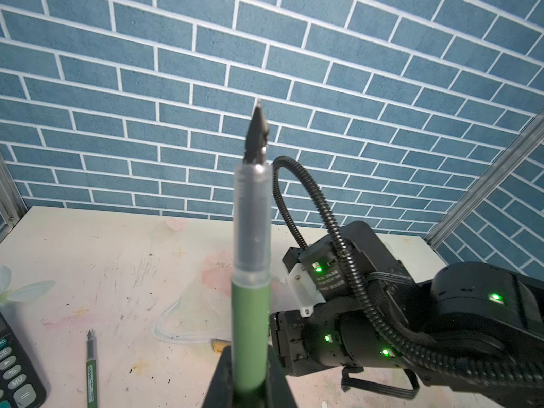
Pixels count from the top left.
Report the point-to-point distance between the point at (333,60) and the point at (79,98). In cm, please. 46.8
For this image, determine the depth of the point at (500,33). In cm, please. 51.2
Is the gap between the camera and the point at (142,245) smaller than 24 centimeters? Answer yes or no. no
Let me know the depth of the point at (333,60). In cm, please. 46.2
